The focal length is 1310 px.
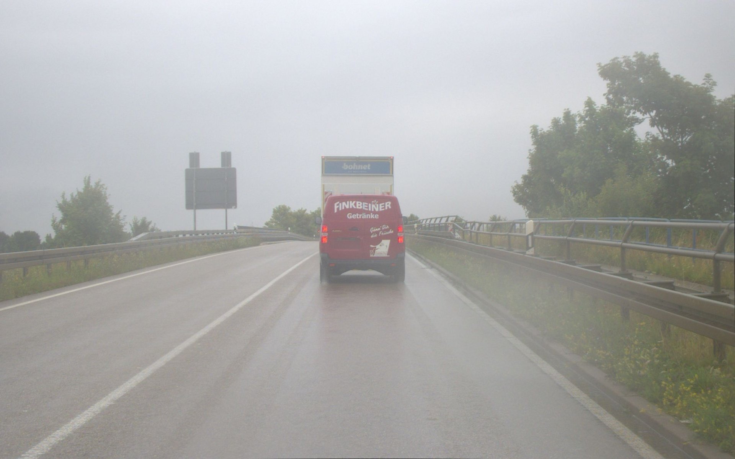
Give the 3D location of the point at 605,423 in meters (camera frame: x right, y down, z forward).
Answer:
(1.72, 1.42, 9.41)

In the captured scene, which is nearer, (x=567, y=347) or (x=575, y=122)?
(x=567, y=347)

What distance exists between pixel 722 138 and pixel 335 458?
30.3 metres

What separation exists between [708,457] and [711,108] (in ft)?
100.0

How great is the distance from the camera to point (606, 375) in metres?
11.6

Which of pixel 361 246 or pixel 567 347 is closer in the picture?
pixel 567 347

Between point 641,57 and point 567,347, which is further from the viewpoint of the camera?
point 641,57

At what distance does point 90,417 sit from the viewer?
31.1ft

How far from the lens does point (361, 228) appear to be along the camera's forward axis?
27295mm

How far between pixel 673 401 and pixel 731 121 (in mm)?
29128

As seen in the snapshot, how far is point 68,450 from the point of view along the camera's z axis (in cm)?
825

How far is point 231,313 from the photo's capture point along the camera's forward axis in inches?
766

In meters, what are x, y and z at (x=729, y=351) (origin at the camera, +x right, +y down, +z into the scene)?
(3.05, 1.05, 10.96)

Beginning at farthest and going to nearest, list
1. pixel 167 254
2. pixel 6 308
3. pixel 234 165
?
pixel 234 165 → pixel 167 254 → pixel 6 308

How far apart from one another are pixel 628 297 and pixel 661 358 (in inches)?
119

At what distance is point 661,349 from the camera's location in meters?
11.1

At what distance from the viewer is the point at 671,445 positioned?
843cm

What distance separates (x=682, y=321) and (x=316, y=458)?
4.46 m

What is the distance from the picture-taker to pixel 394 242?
89.7 feet

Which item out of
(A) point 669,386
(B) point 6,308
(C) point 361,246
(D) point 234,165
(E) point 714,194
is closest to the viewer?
(A) point 669,386

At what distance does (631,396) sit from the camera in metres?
10.3

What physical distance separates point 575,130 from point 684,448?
179 ft

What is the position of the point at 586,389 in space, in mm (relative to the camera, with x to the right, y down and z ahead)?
(1888, 1396, 11192)
